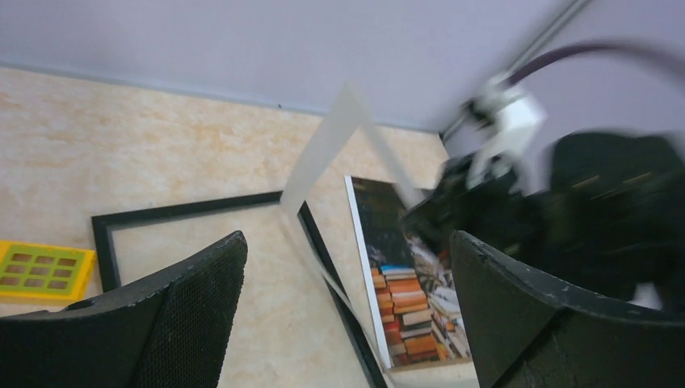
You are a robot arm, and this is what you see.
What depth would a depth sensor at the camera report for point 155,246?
Close to 20.2in.

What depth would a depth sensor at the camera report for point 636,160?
Close to 7.2in.

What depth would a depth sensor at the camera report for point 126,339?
Close to 2.7in.

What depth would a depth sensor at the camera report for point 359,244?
Close to 27.2in.

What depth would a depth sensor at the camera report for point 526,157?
Close to 35.3in.

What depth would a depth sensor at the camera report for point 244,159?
Close to 26.6in.

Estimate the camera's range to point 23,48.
Maybe 22.0in.

